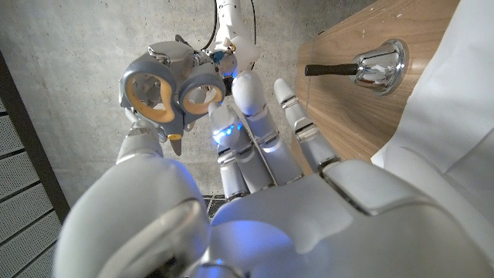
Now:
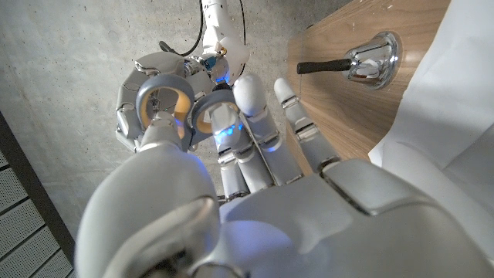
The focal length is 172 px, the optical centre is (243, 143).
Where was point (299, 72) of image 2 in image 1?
[306, 74]
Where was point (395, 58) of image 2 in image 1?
[402, 65]
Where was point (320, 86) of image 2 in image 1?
[328, 91]
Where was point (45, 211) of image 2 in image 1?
[54, 197]
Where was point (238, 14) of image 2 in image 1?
[251, 18]
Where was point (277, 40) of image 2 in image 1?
[288, 45]
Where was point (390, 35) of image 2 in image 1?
[398, 42]
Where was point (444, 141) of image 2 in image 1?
[445, 146]
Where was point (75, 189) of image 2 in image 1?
[83, 177]
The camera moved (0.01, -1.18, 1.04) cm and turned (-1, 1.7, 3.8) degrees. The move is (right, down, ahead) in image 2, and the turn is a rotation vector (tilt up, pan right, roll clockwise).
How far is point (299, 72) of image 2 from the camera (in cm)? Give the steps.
In image 1: (306, 74)
Lens distortion: small, but non-square pixels can throw off triangulation
Depth by eye ≈ 26.5 cm
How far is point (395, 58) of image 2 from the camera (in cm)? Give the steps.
In image 1: (402, 65)
Lens distortion: small, but non-square pixels can throw off triangulation
Depth by eye ≈ 22.8 cm
